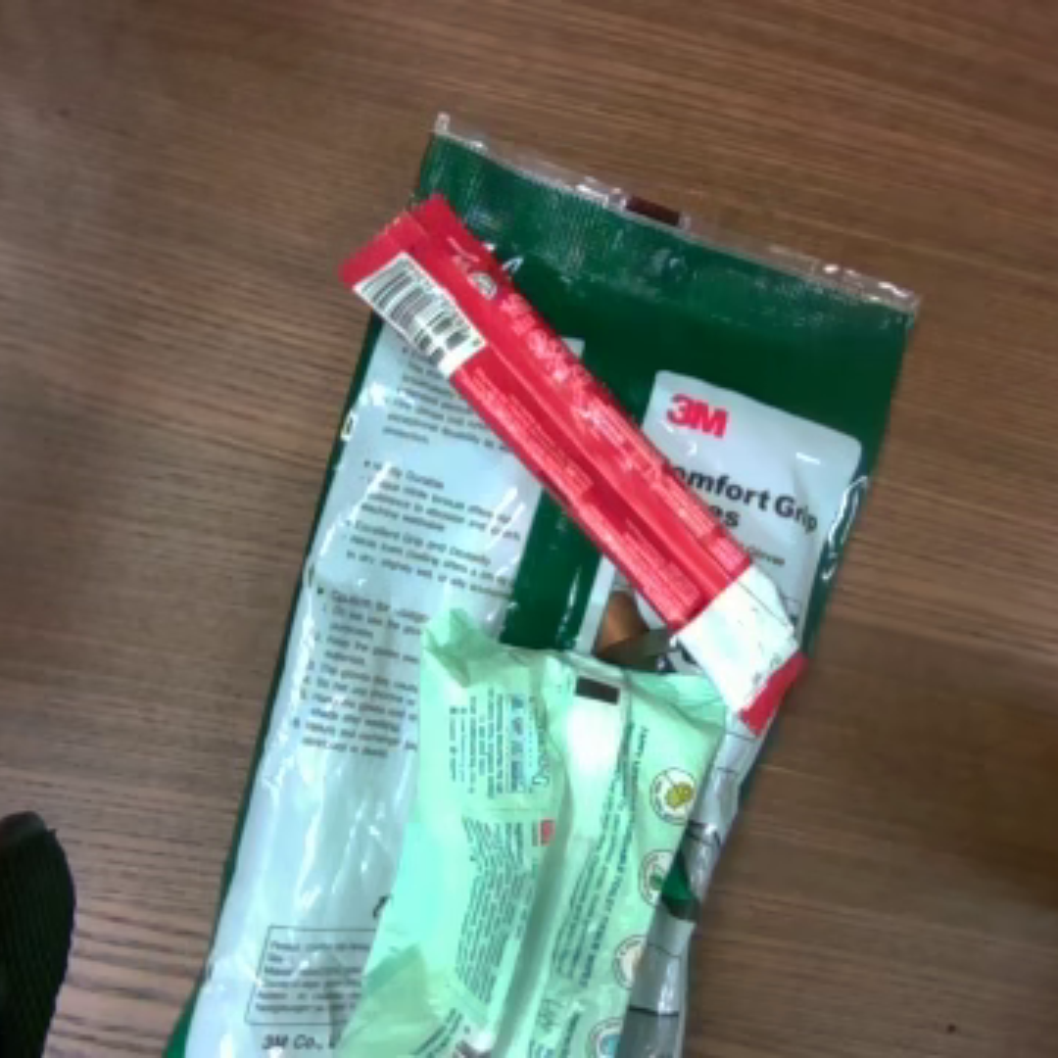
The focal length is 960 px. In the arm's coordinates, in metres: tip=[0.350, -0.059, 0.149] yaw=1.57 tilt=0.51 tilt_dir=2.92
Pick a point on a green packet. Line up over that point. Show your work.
Green packet: at (565, 739)
Where the gripper would land: (541, 701)
Offset right in the picture ≈ 0.006 m
Offset up in the picture ≈ -0.009 m
Picture right, in the arm's axes = (cos(yaw), sin(yaw)) = (cos(1.57), sin(1.57)) = (0.001, 1.000)
Picture up, in the arm's axes = (-sin(yaw), cos(yaw)) = (-1.000, 0.001)
Move = offset right × picture right + offset up × picture up = 0.006 × (0.001, 1.000) + (-0.009) × (-1.000, 0.001) = (0.009, 0.006) m
New position = tip + move = (0.350, -0.059) + (0.009, 0.006) = (0.359, -0.053) m
Distance to move = √(0.009² + 0.006²) = 0.011 m
Already lined up (within 0.02 m)? 0.011 < 0.02, so yes
